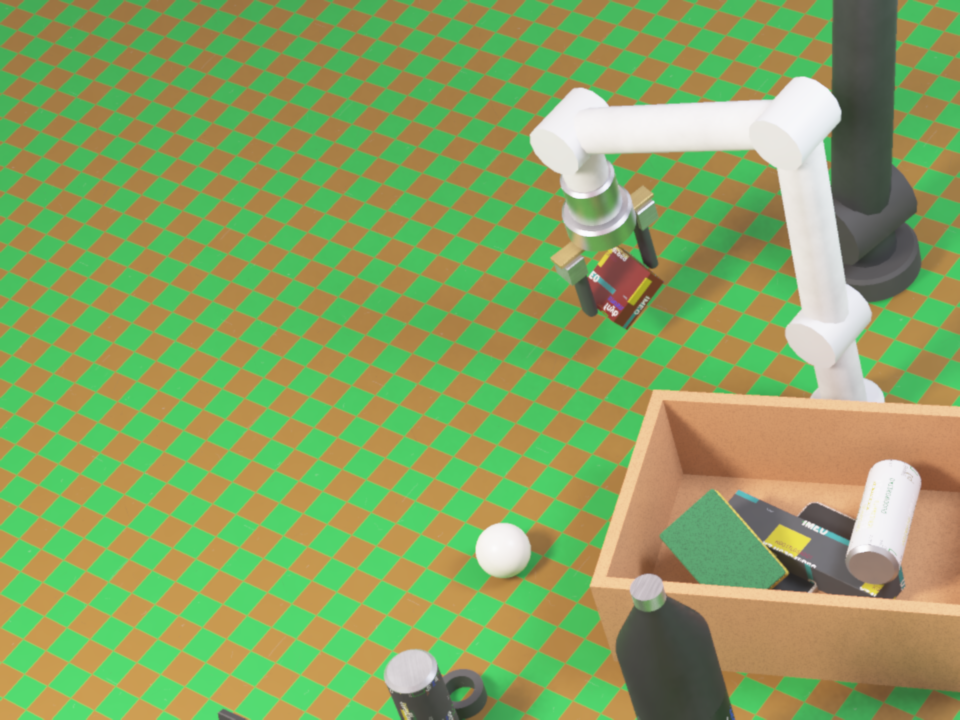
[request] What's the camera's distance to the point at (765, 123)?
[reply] Roughly 2.87m.
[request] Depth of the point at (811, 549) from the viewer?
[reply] Approximately 3.05m.
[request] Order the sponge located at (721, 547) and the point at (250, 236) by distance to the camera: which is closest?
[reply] Pretty sure it's the sponge located at (721, 547).
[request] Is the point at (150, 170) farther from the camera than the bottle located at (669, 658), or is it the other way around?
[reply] The point at (150, 170) is the more distant one.
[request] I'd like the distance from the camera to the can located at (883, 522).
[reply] 2.99m, roughly.
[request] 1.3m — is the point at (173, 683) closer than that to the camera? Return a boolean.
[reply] False
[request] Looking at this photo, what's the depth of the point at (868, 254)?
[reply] Close to 3.30m.
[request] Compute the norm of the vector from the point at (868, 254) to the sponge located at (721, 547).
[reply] Approximately 0.44m.
